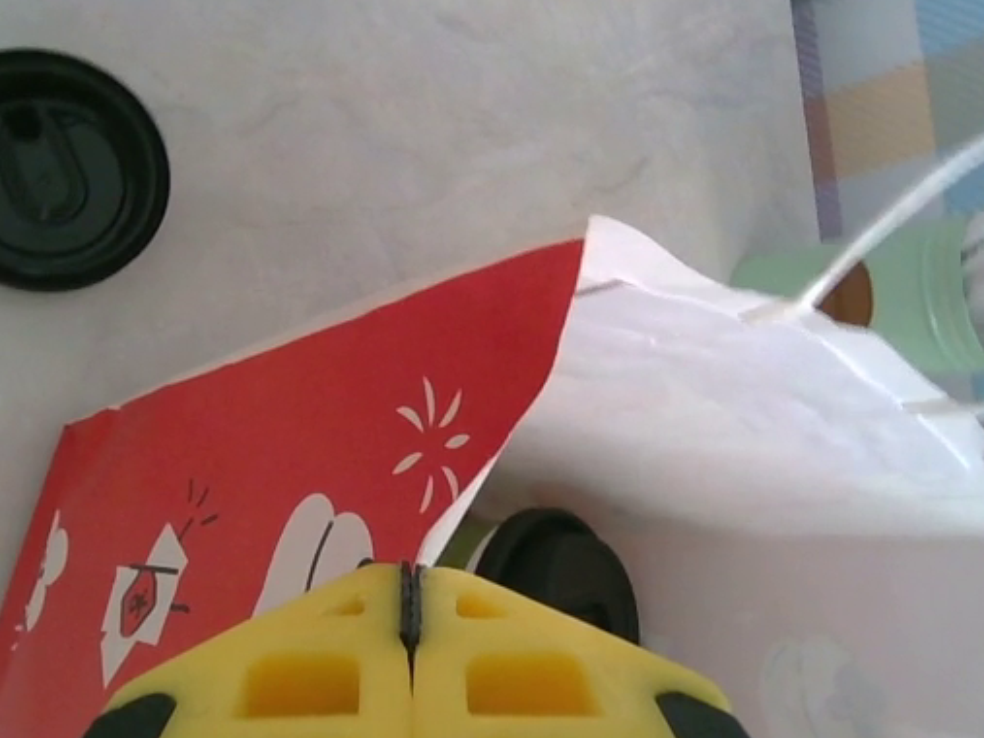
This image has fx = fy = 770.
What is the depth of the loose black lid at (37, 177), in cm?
28.8
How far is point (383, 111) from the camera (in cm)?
42.0
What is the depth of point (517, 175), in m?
0.473
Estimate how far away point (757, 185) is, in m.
0.635
